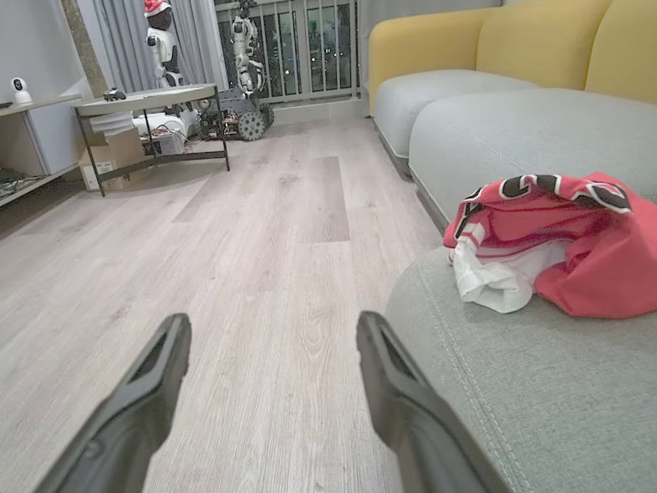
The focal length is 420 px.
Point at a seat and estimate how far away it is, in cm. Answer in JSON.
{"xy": [613, 409], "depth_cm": 27.1}
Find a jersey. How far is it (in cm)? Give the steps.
Position in the image: (572, 237)
Edge pixels: (578, 315), (586, 176)
Size in pixels = √((586 − 578)² + (315 − 176)²) = 139 px
Actual size ≈ 11.1 cm
Depth = focal length × actual size / size in pixels = 420 × 11.1 / 139 = 33.5 cm
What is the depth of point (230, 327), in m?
1.04
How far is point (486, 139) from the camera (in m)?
1.01
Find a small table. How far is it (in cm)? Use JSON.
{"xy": [145, 101], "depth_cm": 219.3}
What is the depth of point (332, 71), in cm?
380.6
